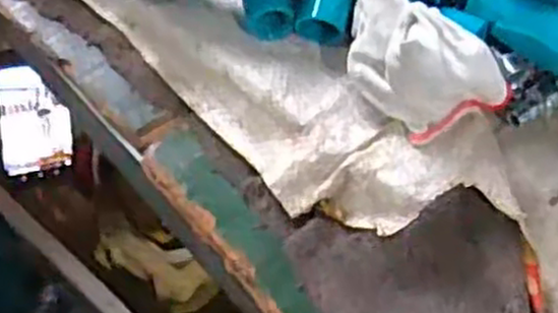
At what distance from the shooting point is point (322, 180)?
42.8 centimetres

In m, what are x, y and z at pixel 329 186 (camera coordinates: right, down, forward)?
(0.028, 0.016, 0.427)

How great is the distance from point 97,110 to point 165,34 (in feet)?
0.213

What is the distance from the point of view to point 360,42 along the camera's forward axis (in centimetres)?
42.5

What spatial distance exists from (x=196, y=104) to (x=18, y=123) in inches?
16.82

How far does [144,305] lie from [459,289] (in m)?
0.459

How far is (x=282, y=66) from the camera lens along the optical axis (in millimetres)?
451

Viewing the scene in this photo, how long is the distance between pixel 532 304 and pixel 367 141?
0.121 m

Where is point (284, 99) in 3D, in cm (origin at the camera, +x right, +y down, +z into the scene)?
(0.3, -3.3, 44.2)

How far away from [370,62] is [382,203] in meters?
0.077

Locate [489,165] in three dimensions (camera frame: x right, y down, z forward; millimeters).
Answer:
(117, 4, 428)

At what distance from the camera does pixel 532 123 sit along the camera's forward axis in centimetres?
48.2

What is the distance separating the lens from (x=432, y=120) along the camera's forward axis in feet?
1.389

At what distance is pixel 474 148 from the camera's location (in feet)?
1.414

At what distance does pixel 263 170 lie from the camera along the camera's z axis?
0.441 meters

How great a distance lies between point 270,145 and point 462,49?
0.398ft

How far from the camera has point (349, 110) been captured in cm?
43.9

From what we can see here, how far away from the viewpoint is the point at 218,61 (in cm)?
45.5
